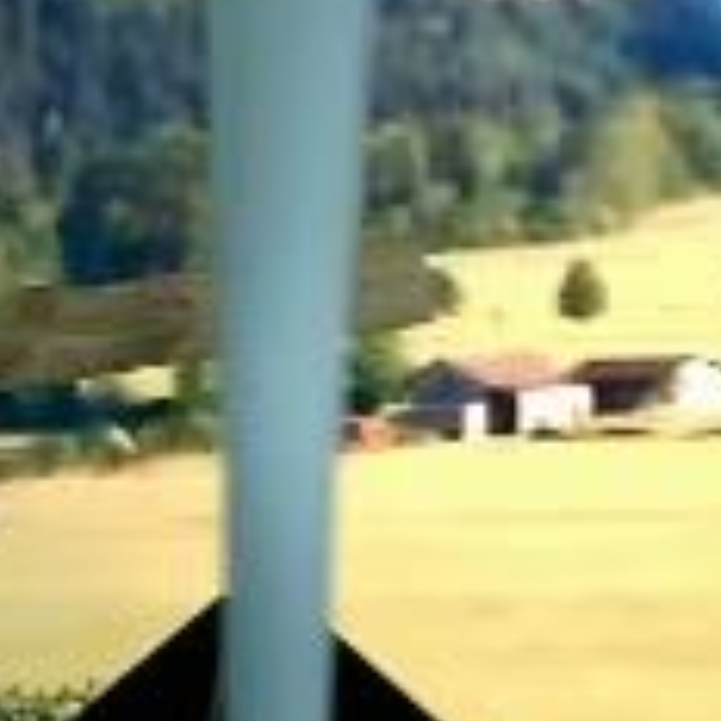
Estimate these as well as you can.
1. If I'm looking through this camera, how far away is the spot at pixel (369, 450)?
~31.7 centimeters
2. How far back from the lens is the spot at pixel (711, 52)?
~30.5 centimeters
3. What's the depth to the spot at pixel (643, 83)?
~30.7 centimeters
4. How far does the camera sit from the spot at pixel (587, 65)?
~30.8 centimeters
